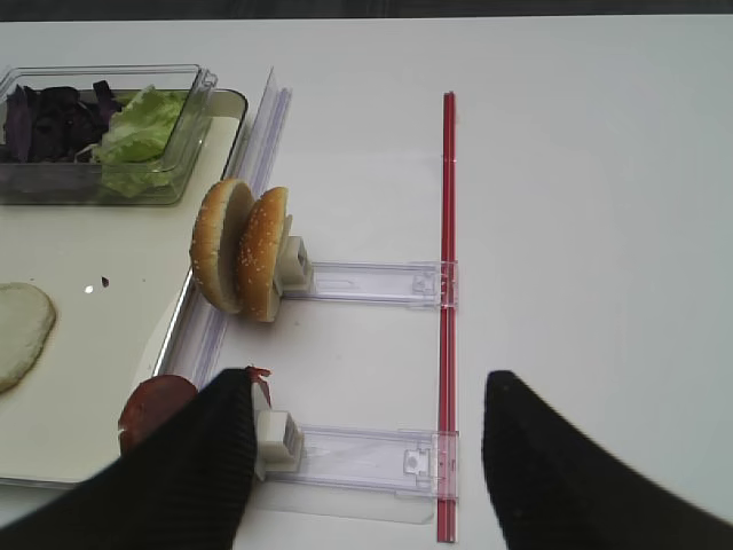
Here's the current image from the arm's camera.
<question>Point to any patties, then give the depth in metres. Don't guess: give unknown if it isn't shown.</question>
<answer>x=155, y=408, 0.31 m</answer>
<question>Where along the depth axis is pixel x=464, y=67, counting from the camera in metres? A rough figure will do.</question>
<answer>0.57 m</answer>
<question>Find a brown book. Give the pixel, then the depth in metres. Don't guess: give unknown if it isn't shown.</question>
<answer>unknown</answer>
